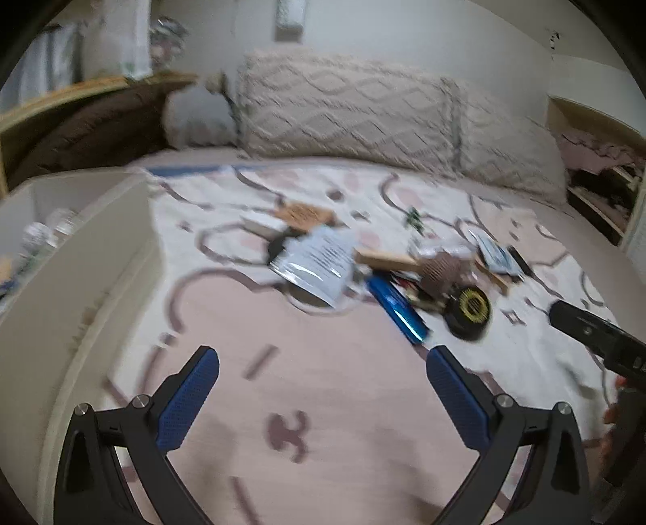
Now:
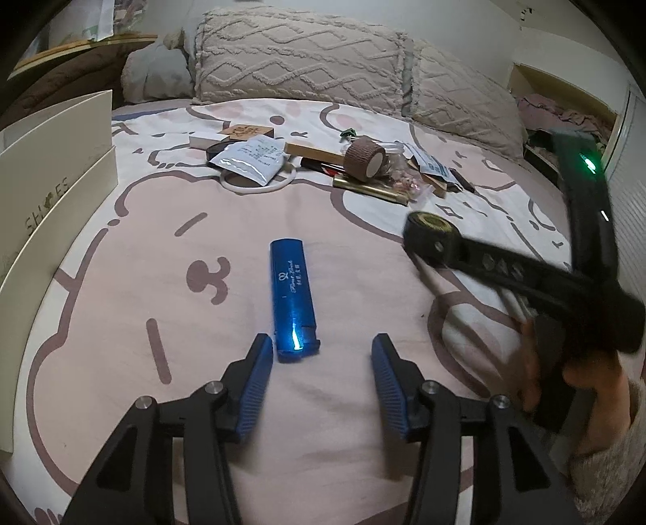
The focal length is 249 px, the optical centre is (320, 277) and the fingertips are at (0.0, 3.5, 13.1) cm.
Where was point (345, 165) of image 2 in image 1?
[418, 277]
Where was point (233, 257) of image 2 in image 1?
[311, 411]
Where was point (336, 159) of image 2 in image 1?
[408, 267]
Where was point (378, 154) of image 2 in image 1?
[454, 269]
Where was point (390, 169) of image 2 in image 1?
[461, 275]
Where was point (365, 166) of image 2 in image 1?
[441, 284]
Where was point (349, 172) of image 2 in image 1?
[423, 287]
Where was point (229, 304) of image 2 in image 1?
[312, 464]
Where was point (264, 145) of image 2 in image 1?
[330, 245]
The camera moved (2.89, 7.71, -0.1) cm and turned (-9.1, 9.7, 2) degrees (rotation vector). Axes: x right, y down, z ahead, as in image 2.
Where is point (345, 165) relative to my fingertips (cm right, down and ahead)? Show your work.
Match in image 1: (418, 277)
Lens distortion: too large to triangulate
Depth ~ 22.7 cm
Right of the camera ~ 2.5 cm
Down from the camera ~ -11.0 cm
Offset = (right, down, depth) - fingertips = (2.5, -11.0, 22.7) - (0.0, 3.5, 13.1) = (2.5, -14.5, 9.6) cm
If I closed now, would that point be between the fingertips? no
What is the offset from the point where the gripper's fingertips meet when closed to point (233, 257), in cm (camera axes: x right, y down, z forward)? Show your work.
Match in image 1: (311, 411)
Lens distortion: too large to triangulate
Depth ~ 15.6 cm
Right of the camera ~ -5.6 cm
Down from the camera ~ -1.3 cm
Offset = (right, down, depth) - fingertips = (-5.6, -1.3, 15.6) - (0.0, 3.5, 13.1) = (-5.6, -4.8, 2.5) cm
If I closed now, would that point be between the fingertips? no
